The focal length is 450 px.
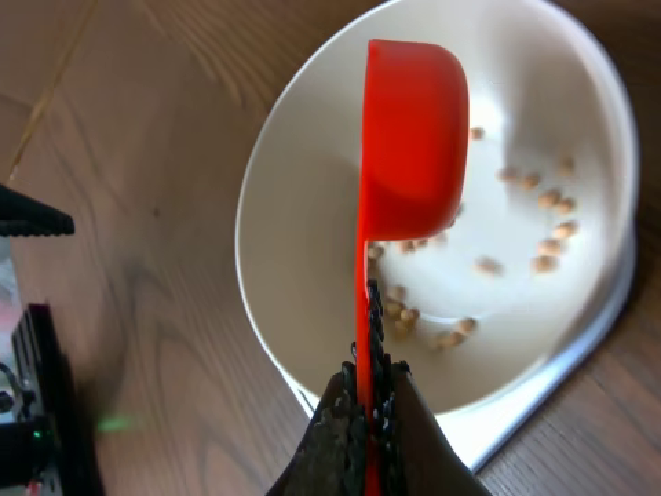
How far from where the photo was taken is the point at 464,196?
0.217 meters

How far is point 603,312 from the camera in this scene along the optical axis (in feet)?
0.603

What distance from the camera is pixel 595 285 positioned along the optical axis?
117mm

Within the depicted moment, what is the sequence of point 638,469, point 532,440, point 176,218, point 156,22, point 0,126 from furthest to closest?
point 0,126 > point 156,22 > point 176,218 > point 532,440 > point 638,469

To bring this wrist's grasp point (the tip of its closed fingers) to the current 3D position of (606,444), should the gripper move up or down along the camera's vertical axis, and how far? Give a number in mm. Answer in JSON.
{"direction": "down", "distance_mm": 54}

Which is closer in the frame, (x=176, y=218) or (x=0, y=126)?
(x=176, y=218)

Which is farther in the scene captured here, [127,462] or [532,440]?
[127,462]

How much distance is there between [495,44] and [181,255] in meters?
0.351

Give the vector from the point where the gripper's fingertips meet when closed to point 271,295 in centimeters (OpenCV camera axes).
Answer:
(-3.3, -1.2, 12.2)

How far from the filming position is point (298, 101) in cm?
22.1

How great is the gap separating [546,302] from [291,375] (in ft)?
0.353

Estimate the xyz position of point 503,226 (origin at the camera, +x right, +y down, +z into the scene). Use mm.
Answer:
(80, -10, 201)

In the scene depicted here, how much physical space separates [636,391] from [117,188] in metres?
0.559

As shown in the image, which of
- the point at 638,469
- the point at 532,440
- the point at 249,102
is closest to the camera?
the point at 638,469

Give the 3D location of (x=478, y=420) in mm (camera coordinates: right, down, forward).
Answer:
(71, 83, 209)

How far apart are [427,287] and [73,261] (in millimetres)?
538

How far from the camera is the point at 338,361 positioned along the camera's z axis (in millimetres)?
200

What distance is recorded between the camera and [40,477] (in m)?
0.466

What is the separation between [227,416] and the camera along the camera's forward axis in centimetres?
35.3

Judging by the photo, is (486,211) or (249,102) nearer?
(486,211)

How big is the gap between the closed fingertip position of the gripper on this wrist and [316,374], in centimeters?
9.4

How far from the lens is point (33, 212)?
0.253 metres

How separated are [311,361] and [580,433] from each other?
129mm

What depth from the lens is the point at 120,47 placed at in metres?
0.643

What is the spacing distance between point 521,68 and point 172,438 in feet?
1.265

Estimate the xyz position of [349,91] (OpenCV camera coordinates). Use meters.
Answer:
(0.009, -0.078, 0.221)

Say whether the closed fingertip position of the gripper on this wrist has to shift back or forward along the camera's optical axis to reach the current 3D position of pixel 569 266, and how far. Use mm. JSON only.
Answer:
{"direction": "forward", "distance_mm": 79}
